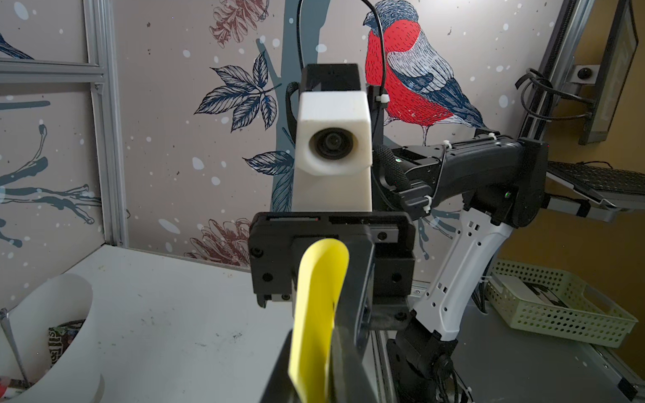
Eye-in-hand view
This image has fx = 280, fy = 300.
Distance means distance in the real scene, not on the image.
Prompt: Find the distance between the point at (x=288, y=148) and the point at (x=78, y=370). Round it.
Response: They're about 53 cm apart.

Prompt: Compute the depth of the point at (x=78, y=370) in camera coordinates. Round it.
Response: That's 38 cm.

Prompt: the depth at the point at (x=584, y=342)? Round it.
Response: I'd estimate 72 cm.

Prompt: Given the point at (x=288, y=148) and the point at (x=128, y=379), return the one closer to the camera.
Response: The point at (x=128, y=379) is nearer the lens.

